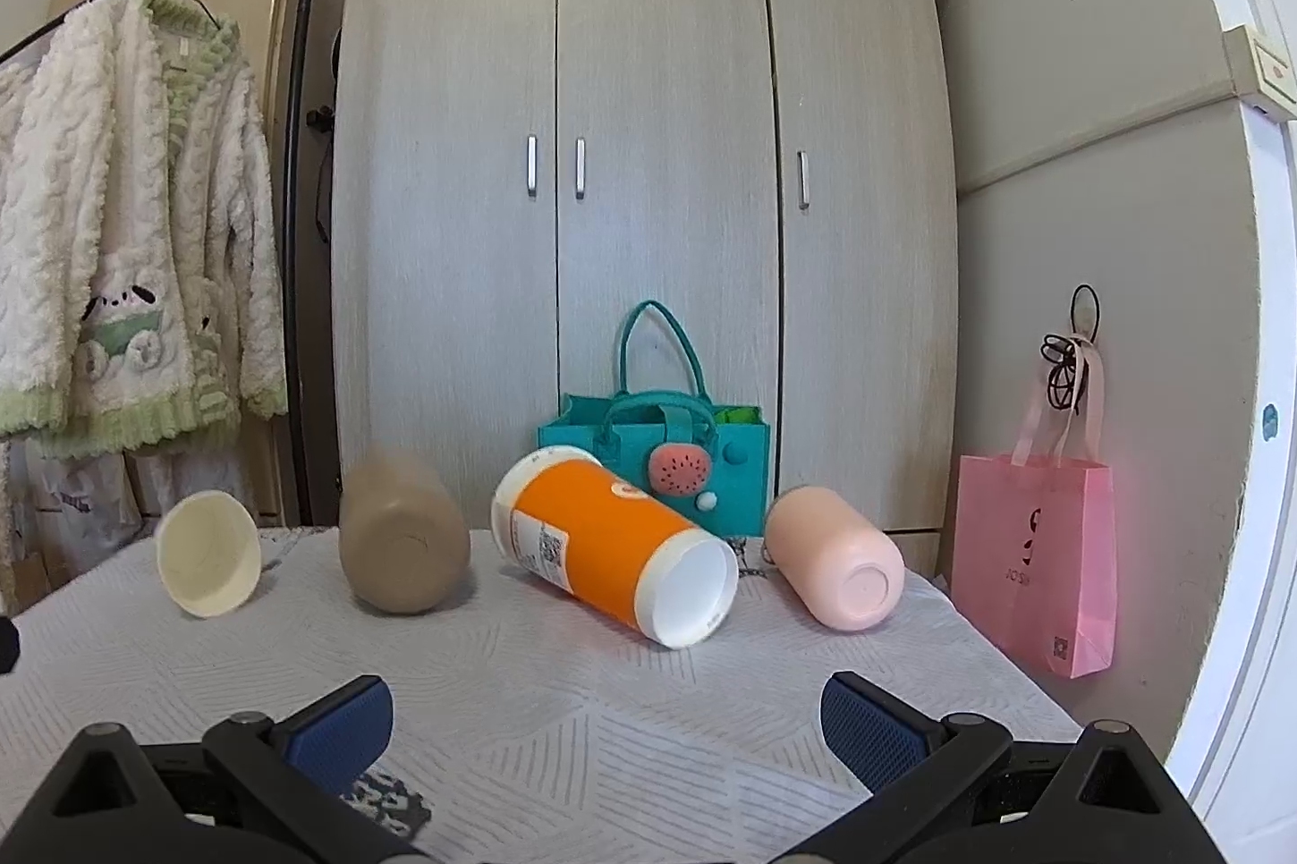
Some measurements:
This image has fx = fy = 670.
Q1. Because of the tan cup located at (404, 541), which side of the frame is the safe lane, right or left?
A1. right

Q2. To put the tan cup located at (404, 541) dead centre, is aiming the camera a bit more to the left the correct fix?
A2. yes

